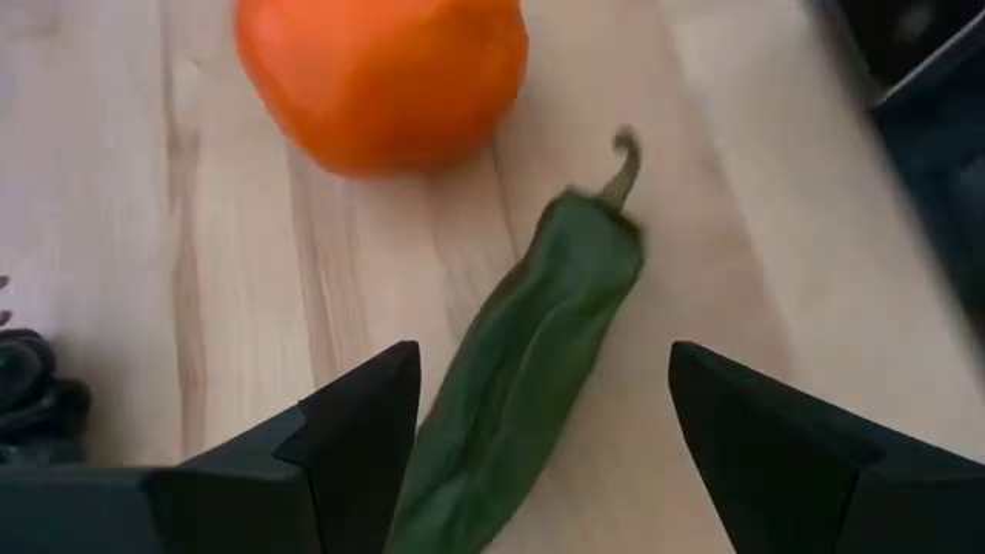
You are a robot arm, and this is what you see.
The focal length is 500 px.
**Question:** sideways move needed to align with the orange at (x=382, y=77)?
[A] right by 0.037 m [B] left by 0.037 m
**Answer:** B

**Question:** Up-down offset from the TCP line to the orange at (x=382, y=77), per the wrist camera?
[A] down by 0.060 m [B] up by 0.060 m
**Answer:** B

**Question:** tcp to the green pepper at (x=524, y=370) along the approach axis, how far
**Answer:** 0.012 m

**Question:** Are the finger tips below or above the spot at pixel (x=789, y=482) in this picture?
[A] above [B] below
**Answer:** A

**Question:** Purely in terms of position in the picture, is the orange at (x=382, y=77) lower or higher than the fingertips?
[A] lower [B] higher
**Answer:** B

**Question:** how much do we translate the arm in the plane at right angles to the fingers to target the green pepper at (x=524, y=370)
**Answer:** left by 0.003 m / down by 0.007 m

